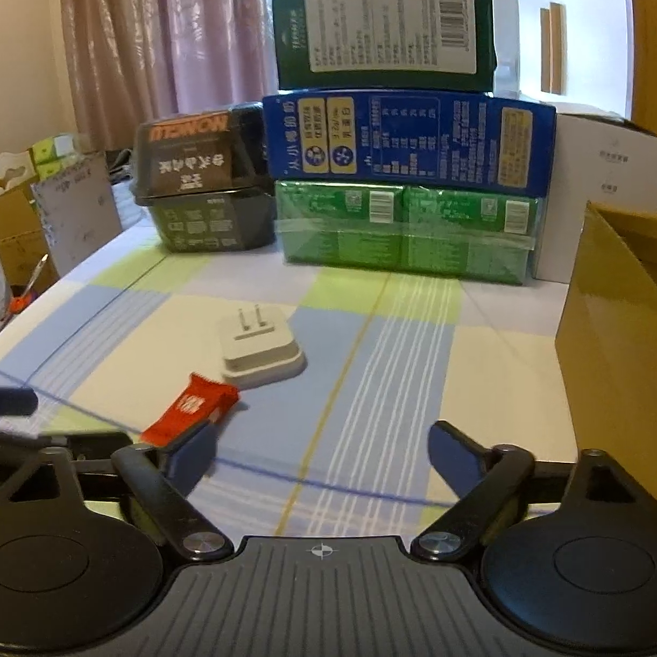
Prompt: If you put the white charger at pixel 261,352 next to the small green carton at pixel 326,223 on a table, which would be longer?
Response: The small green carton

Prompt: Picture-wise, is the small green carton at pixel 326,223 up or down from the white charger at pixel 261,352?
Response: Up

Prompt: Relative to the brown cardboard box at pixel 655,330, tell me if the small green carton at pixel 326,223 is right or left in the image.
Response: Left

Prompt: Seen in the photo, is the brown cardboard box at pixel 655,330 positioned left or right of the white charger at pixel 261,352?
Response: Right

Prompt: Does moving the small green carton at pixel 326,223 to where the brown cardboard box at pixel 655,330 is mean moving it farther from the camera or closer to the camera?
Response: Closer

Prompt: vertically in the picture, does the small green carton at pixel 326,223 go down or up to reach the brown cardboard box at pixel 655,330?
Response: Down

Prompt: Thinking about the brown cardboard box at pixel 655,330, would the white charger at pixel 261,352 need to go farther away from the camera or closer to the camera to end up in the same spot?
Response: Closer

